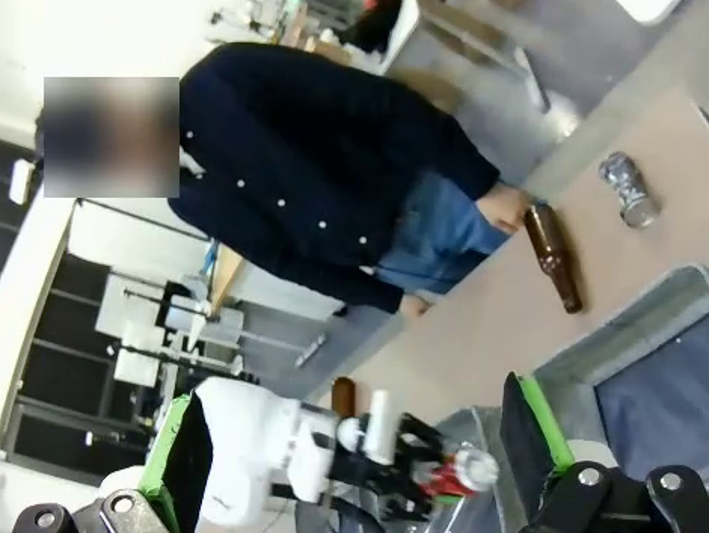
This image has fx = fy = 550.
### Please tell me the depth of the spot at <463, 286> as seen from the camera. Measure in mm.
1030 mm.

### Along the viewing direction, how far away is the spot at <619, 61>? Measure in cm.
182.3 cm.

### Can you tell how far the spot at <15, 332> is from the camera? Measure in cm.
445.5 cm.

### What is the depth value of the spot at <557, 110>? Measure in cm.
211.1 cm.

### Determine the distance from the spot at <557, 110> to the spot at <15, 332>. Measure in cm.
482.4 cm.

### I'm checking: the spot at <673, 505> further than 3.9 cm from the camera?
Yes.

